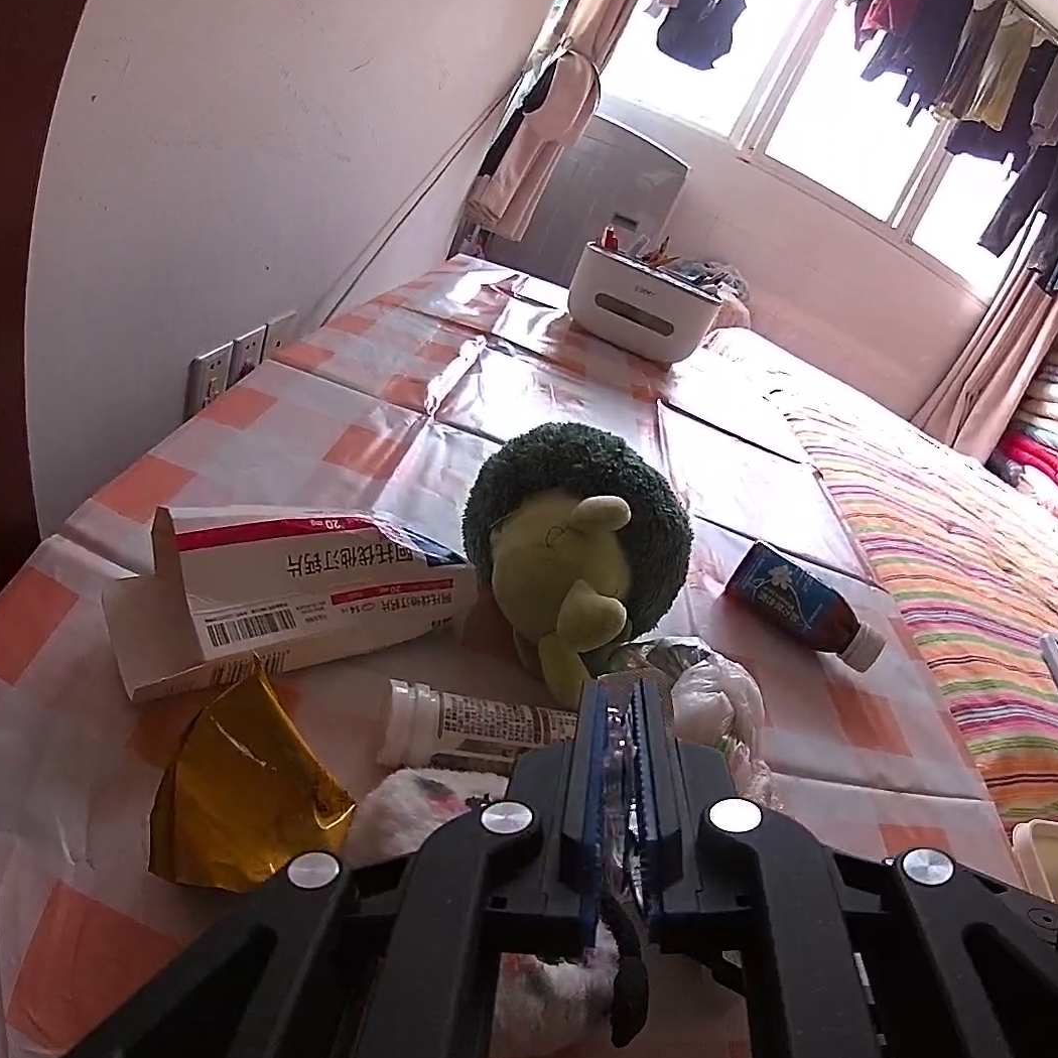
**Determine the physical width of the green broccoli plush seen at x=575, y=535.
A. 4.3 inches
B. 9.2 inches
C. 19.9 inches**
A

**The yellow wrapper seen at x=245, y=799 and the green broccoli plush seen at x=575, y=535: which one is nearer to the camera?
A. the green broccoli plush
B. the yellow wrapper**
B

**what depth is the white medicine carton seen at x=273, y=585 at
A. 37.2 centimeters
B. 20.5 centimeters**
B

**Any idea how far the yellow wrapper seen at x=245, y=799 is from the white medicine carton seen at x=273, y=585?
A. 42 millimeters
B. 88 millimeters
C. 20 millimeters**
B

